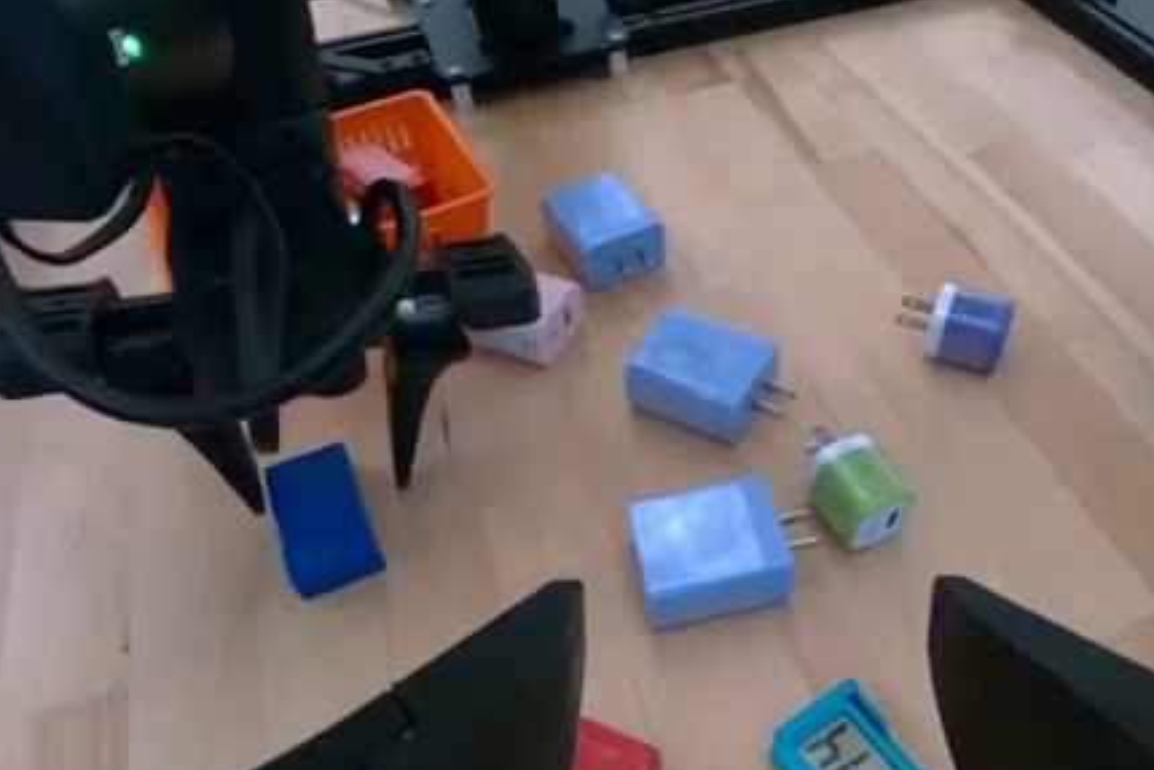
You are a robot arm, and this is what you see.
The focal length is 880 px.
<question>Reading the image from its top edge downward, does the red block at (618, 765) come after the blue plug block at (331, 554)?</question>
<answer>yes</answer>
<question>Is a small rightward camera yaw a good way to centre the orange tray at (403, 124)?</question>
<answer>no</answer>
